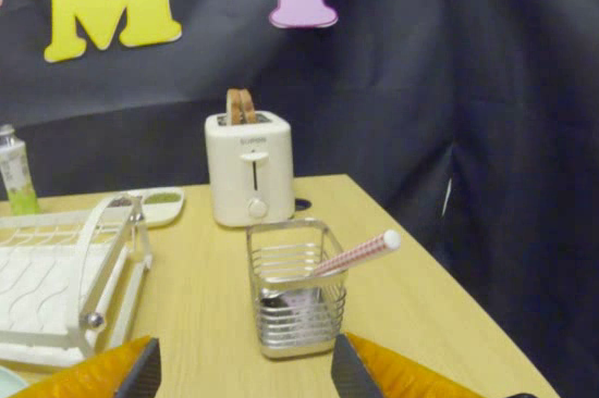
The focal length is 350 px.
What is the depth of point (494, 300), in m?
0.665
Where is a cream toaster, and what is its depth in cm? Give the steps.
Location: (246, 146)
Edges: (208, 172), (292, 165)
Apparent span = √((292 - 208)² + (172 - 165)²) = 84 px
Physical span ≈ 11.8 cm
Depth = focal length × physical span / apparent span = 350 × 11.8 / 84 = 49.2 cm
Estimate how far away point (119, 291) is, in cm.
36.6
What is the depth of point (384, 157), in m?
0.850
